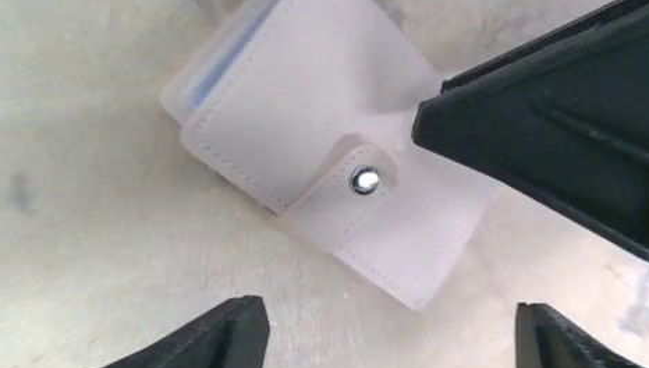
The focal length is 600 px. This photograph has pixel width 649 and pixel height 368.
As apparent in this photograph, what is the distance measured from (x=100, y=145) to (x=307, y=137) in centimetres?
6.0

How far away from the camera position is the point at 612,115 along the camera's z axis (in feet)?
0.479

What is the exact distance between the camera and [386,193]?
200mm

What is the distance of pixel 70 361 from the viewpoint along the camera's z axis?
19.0cm

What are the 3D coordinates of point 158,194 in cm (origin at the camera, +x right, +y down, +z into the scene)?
(-5.1, 0.4, 19.7)

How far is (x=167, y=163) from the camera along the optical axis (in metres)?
0.197

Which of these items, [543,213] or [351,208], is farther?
[543,213]

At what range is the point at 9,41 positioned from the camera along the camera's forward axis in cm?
17.7

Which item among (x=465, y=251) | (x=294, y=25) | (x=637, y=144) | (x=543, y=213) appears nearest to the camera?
(x=637, y=144)

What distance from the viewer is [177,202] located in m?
0.200

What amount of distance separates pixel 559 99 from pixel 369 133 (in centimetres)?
6.6

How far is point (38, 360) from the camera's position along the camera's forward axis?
0.186 meters

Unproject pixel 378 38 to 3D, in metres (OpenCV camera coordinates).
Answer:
(0.019, -0.048, 0.201)

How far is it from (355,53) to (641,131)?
0.304 feet

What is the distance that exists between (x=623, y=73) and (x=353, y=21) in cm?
8.8

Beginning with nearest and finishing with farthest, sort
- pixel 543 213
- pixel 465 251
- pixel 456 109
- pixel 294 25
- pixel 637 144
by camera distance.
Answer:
1. pixel 637 144
2. pixel 456 109
3. pixel 294 25
4. pixel 465 251
5. pixel 543 213

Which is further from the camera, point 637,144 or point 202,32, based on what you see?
point 202,32

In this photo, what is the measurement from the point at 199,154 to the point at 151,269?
4.4cm

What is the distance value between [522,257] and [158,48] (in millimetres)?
178

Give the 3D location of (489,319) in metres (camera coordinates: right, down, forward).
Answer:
(0.076, 0.062, 0.264)

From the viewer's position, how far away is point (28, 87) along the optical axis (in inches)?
7.06

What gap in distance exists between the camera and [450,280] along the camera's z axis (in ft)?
0.826
